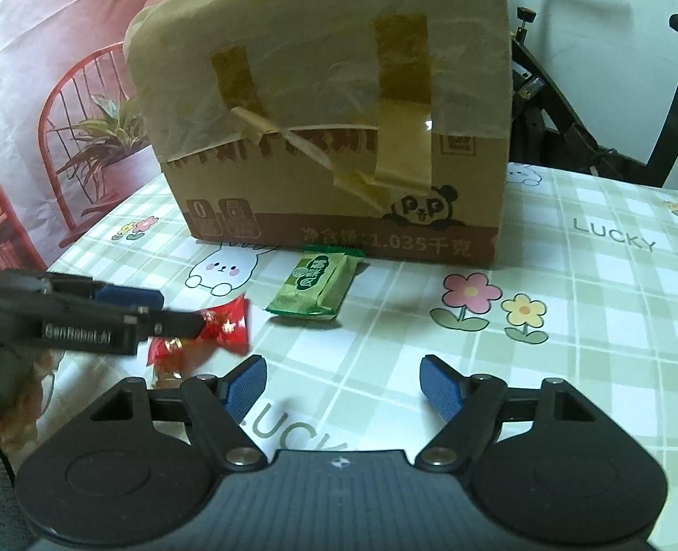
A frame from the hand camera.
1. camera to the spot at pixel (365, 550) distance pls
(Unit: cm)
3.4 centimetres
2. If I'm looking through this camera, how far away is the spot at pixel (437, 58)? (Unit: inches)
5.5 inches
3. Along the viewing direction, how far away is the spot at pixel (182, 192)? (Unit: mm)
280 millimetres
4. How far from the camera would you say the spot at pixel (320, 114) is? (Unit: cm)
18.5 centimetres
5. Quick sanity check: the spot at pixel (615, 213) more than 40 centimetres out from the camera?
No
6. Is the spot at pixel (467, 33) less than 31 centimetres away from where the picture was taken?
Yes
